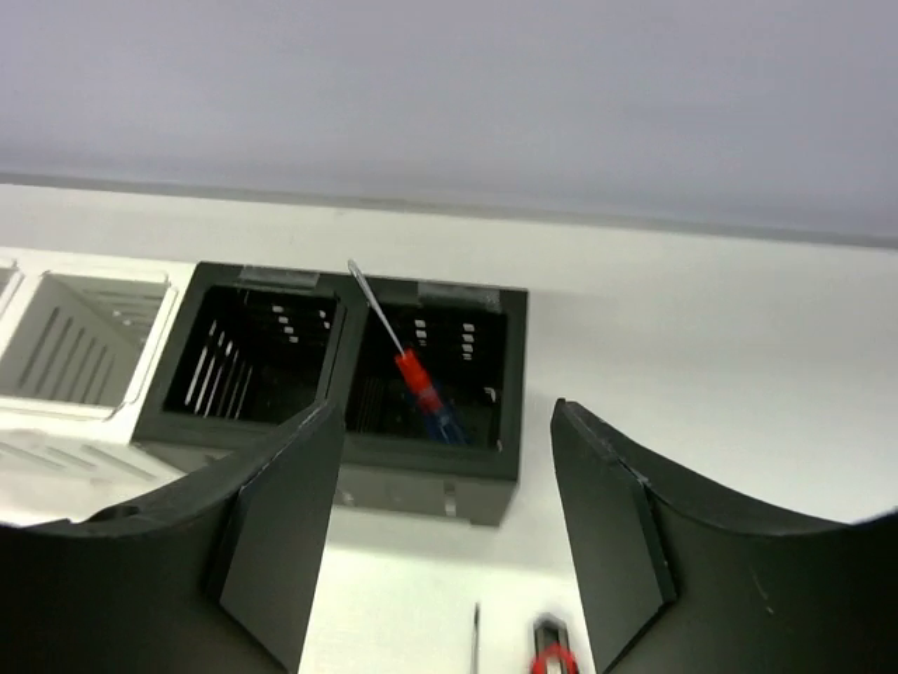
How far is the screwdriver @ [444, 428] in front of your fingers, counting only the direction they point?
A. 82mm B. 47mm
A.
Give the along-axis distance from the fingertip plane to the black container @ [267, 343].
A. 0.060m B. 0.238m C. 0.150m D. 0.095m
C.
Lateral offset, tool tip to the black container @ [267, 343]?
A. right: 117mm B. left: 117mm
B.
